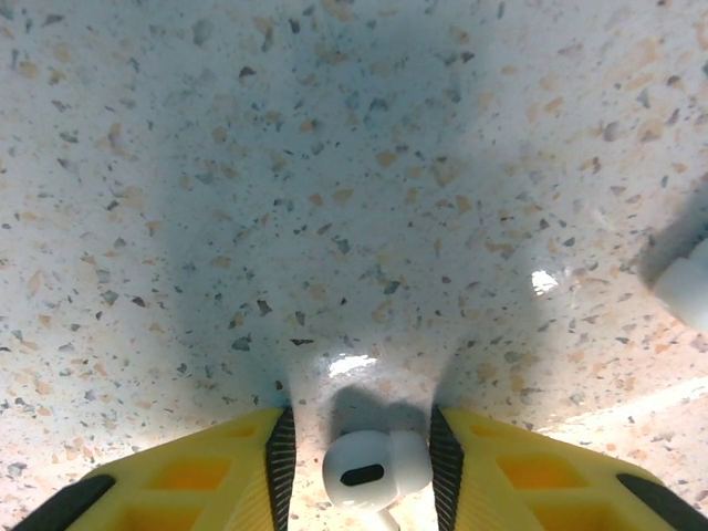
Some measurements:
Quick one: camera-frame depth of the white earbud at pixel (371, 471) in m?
0.082
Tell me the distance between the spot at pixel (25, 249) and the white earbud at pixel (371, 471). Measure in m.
0.077
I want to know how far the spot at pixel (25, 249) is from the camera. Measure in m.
0.079
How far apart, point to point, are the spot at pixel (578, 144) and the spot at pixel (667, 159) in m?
0.014
